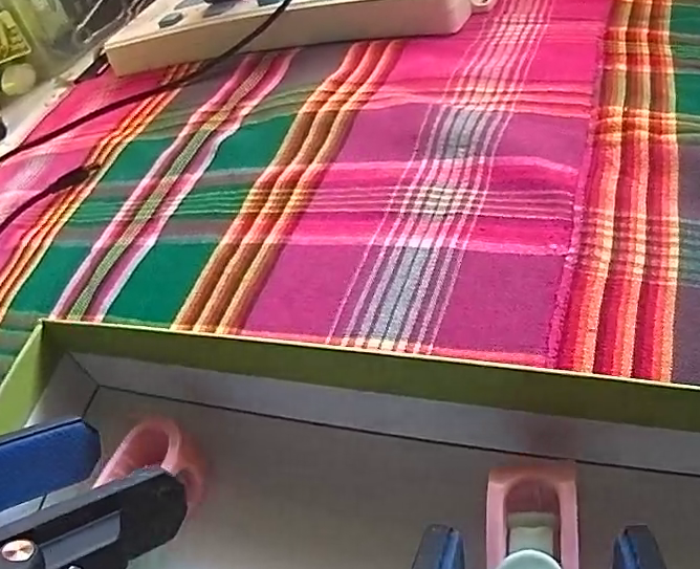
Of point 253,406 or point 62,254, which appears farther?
point 62,254

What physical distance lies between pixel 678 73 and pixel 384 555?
225 millimetres

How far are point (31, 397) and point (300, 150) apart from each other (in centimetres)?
14.3

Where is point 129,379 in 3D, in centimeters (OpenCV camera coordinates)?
(-7.1, 2.7, 19.5)

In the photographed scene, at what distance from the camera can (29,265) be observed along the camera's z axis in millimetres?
287

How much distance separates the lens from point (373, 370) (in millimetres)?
140

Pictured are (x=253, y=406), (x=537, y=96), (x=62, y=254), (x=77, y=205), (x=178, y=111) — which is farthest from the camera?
(x=178, y=111)

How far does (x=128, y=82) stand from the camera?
410mm

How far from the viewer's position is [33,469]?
0.511 ft

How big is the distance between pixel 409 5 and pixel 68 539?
0.28 m

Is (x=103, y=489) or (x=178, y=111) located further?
(x=178, y=111)

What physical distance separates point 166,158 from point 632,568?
278mm

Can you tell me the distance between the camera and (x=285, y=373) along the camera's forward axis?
15.5 cm

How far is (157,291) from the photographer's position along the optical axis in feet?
0.77

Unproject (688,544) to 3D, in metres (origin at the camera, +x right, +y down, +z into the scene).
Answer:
(0.071, 0.055, 0.116)

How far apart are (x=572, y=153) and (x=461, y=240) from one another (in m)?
0.06

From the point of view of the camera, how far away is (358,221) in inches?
8.77

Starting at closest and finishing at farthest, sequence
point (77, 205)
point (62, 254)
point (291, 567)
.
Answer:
point (291, 567)
point (62, 254)
point (77, 205)

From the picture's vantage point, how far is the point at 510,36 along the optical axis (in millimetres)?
294

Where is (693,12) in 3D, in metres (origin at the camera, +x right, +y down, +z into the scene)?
(0.163, -0.148, 0.277)

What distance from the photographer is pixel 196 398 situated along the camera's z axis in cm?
18.6

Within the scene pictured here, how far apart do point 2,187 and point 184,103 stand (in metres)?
0.14

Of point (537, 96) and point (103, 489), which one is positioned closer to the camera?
point (103, 489)
